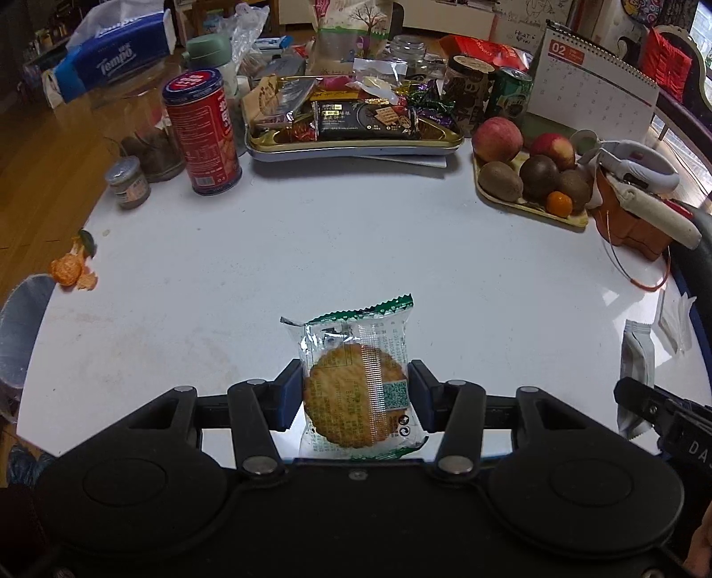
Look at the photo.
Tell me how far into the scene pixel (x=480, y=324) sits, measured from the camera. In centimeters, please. 31.9 centimetres
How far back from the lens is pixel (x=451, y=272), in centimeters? 35.0 centimetres
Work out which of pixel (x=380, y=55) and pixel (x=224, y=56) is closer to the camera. pixel (x=224, y=56)
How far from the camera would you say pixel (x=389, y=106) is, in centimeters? 38.7 centimetres
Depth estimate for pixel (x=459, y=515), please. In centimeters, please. 4.6 centimetres
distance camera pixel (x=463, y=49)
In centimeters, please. 54.0 centimetres
